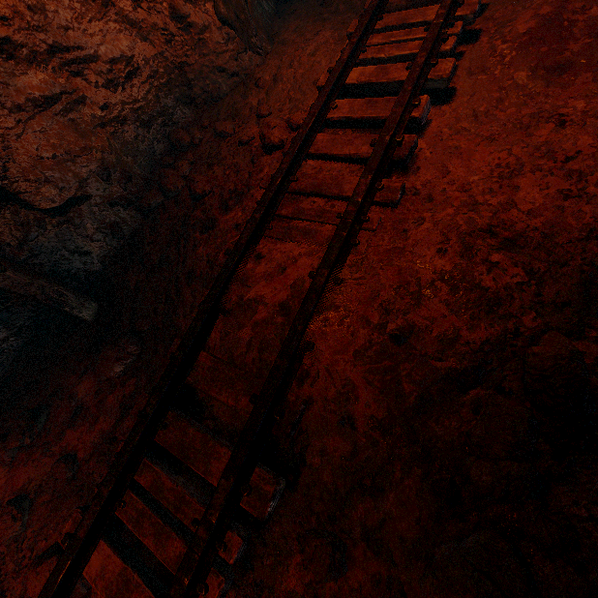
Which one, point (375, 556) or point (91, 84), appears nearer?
point (375, 556)

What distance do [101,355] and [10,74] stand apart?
7.99ft

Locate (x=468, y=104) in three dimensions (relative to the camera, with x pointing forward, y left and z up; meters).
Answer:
(2.46, -1.35, 1.54)

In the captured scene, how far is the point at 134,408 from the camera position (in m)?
2.12

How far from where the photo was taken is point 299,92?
133 inches

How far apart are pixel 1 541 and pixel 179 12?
4.94m

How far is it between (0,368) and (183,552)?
2.86 m

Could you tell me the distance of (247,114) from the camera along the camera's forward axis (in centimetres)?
360

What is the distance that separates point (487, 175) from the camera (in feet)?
6.85

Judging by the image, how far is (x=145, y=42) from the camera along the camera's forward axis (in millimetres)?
3357

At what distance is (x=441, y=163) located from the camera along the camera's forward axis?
7.42 ft

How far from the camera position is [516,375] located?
1.56 m

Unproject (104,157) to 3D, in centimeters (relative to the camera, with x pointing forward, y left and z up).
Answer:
(318, 201, 146)

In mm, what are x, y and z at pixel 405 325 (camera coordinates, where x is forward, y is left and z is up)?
(1711, -590, -147)

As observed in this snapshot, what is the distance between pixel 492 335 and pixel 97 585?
254 cm

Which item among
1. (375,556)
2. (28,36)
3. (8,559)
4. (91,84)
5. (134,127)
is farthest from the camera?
(134,127)

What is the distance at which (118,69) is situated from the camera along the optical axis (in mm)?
3259

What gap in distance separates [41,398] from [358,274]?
3.02 meters

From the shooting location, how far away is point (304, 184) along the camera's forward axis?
8.01ft

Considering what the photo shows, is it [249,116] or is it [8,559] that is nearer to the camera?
[8,559]

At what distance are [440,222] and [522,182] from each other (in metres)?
0.59

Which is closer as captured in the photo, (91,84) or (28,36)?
(28,36)

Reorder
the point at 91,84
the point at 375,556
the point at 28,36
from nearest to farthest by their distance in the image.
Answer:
the point at 375,556, the point at 28,36, the point at 91,84
